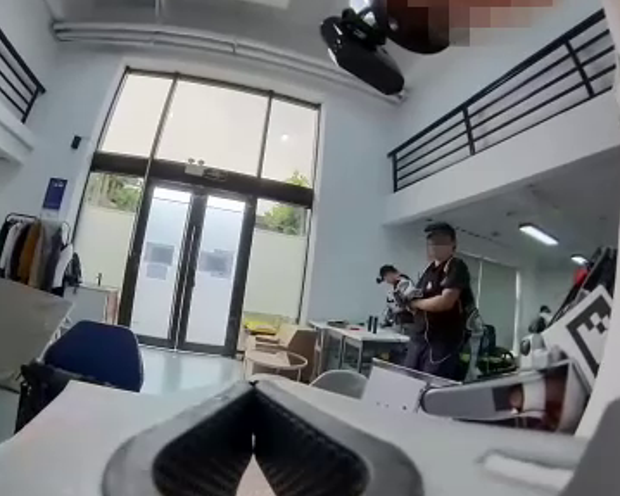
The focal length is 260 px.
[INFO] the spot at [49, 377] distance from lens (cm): 62
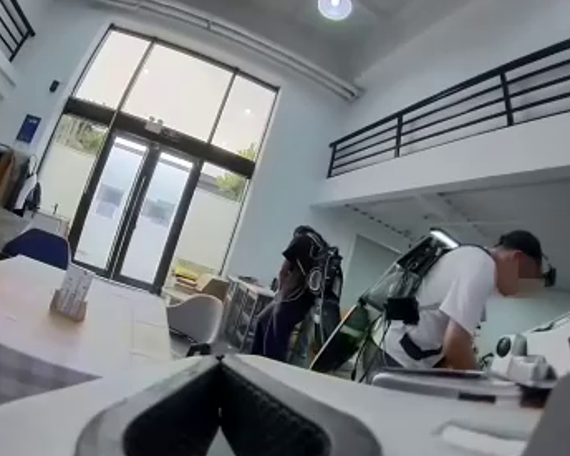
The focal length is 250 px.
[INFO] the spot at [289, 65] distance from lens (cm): 432
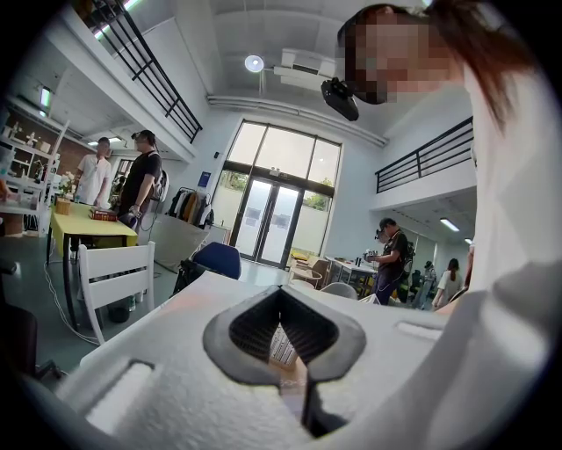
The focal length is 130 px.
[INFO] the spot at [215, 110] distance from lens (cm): 360
